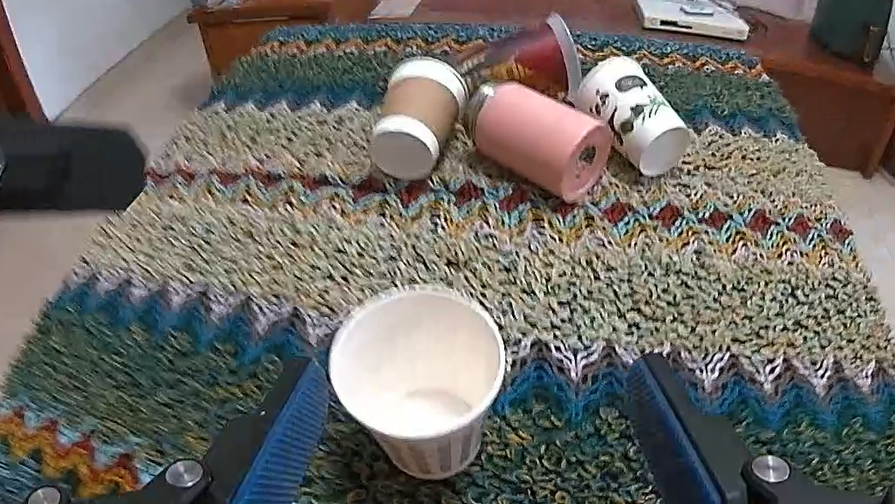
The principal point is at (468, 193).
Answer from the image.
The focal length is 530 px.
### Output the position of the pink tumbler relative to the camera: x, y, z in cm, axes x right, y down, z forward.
(4.4, -6.1, 37.7)

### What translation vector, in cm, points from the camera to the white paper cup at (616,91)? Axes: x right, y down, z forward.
(11.1, -10.7, 41.0)

